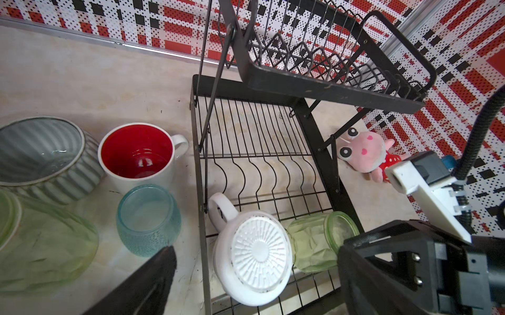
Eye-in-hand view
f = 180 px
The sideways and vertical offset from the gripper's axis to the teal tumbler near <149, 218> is 4.5 inches to the left and 2.1 inches down.
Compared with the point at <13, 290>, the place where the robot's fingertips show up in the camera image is higher.
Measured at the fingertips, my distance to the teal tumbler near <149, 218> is 5.8 inches.
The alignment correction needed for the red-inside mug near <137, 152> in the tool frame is 7.3 inches to the left and 1.3 inches down.
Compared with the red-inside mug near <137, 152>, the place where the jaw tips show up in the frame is lower.
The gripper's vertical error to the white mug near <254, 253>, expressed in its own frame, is 3.6 inches down.
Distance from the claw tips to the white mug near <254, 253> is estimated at 4.5 inches.
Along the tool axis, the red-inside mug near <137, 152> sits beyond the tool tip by 7.4 inches.
